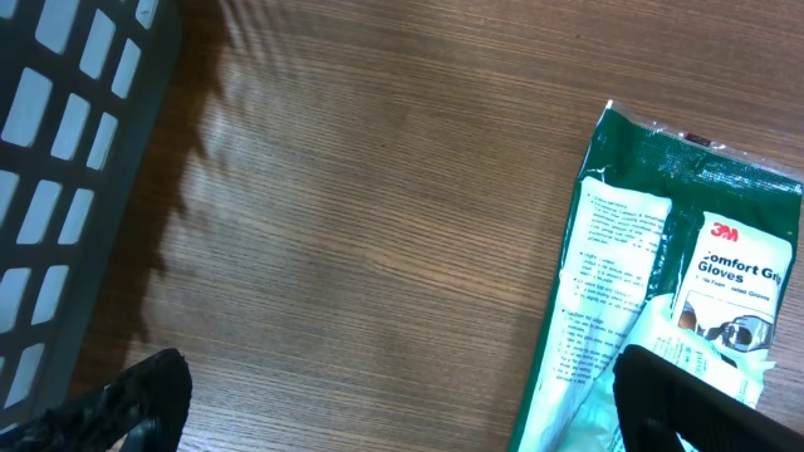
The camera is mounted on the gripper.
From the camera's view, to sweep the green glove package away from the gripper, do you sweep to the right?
yes
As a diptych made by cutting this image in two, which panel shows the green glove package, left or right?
right
